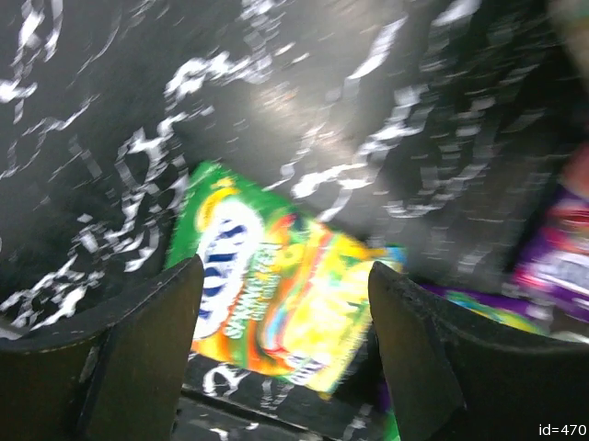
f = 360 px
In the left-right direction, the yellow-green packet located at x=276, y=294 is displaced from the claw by 6mm to the left.
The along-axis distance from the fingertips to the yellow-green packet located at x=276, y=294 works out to 35mm.
